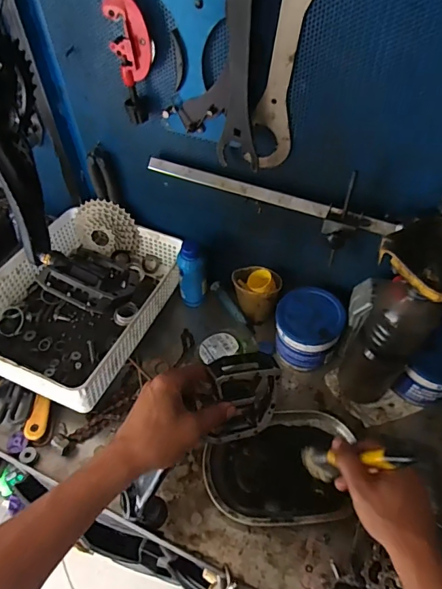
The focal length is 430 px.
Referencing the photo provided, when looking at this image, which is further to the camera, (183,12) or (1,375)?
(1,375)

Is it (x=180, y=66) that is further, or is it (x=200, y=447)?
(x=200, y=447)

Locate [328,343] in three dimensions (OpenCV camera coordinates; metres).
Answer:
(0.164, 0.074, 0.663)

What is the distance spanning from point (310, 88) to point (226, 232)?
292mm

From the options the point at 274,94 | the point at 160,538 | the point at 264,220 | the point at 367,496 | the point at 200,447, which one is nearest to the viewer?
the point at 367,496

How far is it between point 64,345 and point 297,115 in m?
0.488

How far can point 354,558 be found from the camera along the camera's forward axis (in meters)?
0.539

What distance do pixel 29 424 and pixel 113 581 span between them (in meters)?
0.858

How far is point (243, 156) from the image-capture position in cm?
59.7

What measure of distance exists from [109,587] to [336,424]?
99.2 centimetres

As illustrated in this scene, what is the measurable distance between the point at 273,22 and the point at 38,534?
0.537 m

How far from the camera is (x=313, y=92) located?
498mm

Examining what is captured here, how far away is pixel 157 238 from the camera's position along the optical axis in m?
0.782

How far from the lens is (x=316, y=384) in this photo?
2.314ft

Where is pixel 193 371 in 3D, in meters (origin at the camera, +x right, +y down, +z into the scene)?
(-0.029, 0.080, 0.452)

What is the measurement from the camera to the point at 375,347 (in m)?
0.568

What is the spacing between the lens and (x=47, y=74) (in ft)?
2.083

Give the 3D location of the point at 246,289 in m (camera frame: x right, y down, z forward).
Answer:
(0.042, -0.008, 0.723)

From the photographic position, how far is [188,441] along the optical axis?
0.422 metres

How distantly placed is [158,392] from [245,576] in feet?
0.931

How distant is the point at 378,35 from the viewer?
0.438 metres

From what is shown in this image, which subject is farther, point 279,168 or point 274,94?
point 279,168

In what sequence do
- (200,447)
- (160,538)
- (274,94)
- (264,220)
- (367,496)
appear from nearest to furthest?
(367,496)
(274,94)
(160,538)
(200,447)
(264,220)
